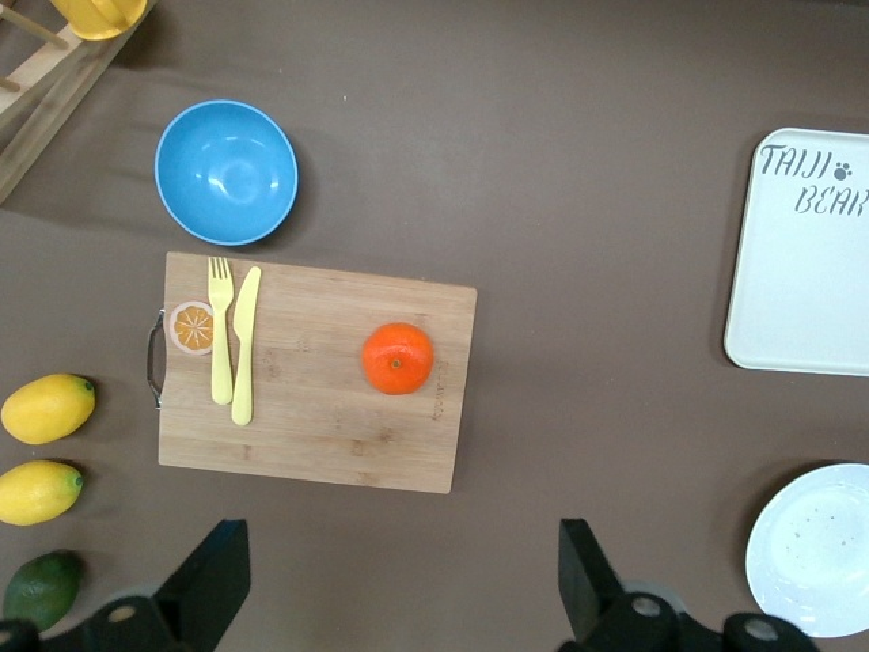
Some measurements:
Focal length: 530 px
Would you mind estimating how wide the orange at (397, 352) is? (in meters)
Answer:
0.072 meters
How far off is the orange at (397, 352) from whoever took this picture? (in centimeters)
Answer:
51.7 centimeters
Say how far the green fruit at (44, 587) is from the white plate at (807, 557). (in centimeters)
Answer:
88.4 centimeters
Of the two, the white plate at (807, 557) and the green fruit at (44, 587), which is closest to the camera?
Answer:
the green fruit
